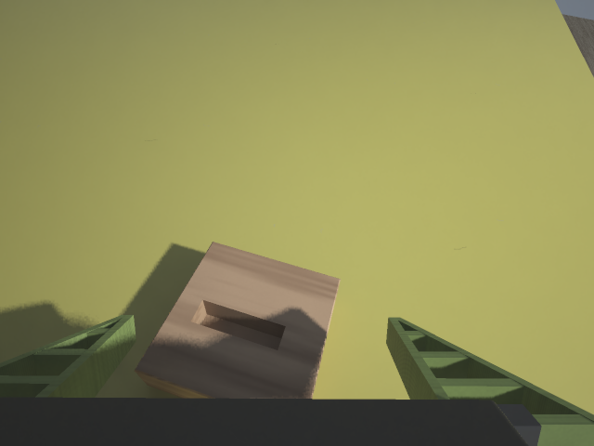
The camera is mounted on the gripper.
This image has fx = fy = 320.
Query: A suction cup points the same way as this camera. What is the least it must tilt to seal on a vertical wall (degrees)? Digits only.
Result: 48
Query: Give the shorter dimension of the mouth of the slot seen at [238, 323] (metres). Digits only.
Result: 0.010
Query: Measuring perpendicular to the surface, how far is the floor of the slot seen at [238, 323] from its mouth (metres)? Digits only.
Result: 0.013
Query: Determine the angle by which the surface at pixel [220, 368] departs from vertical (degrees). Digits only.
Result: 90
